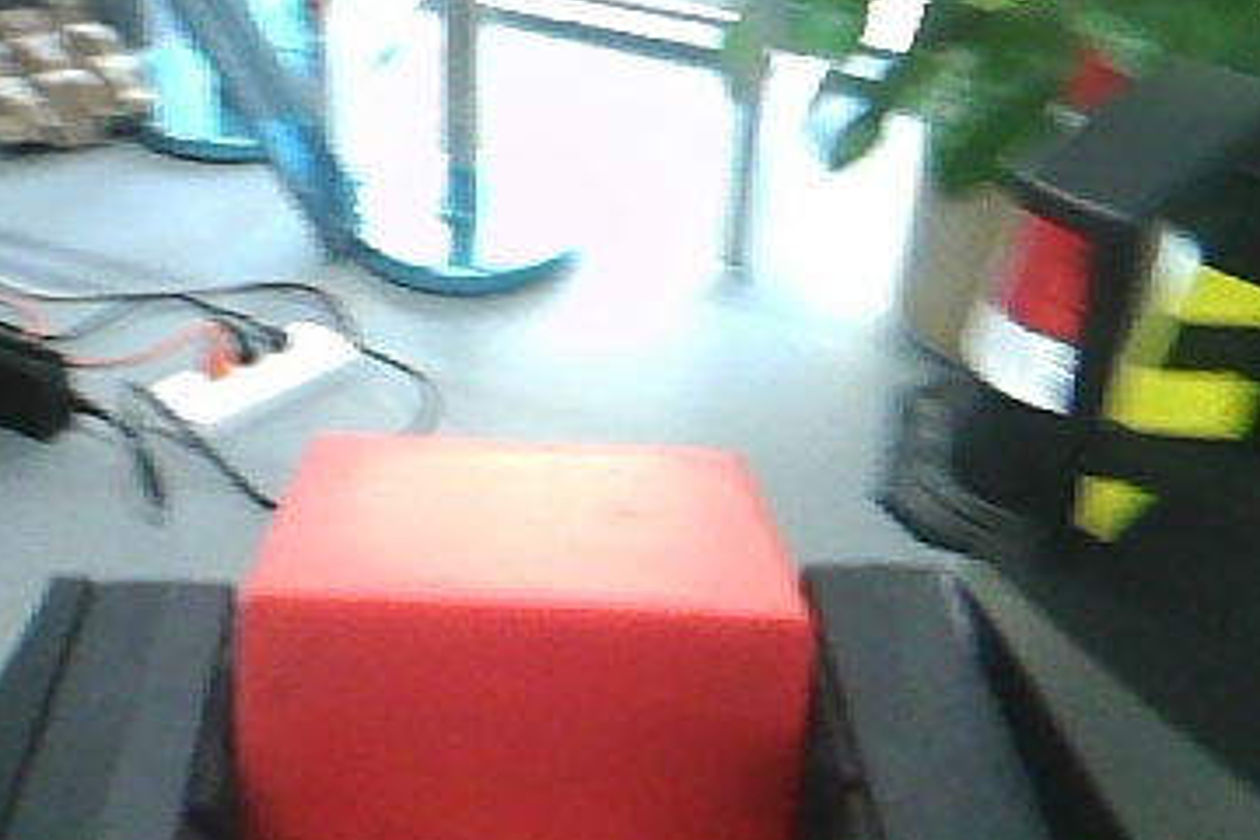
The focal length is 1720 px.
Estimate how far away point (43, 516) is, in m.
1.696
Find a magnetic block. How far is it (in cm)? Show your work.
Pixel: (523, 673)
Endpoints: (238, 770), (794, 779)
Apparent span = √((794 − 238)² + (779 − 770)²) = 556 px
Actual span ≈ 3.1 cm
Depth = focal length × actual span / apparent span = 1720 × 3.1 / 556 = 9.6 cm
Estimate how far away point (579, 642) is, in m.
0.093
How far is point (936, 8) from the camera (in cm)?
172.5
